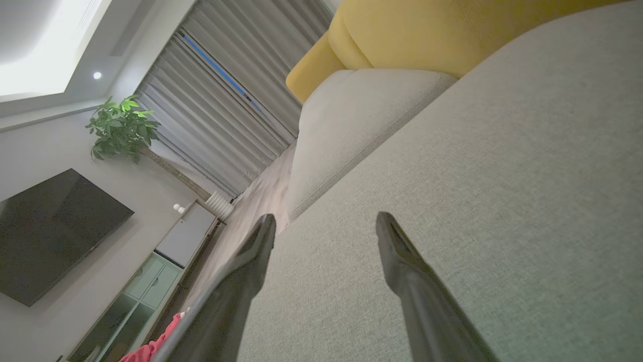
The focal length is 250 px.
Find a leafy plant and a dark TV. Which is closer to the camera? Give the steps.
Leafy plant: at (123, 128), depth ≈ 284.1 cm
Dark TV: at (49, 236), depth ≈ 191.1 cm
Comparison: 191.1 < 284.1
Closer to the camera: dark TV
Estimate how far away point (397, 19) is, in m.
0.66
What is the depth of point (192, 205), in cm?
295.1
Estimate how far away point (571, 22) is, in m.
0.29
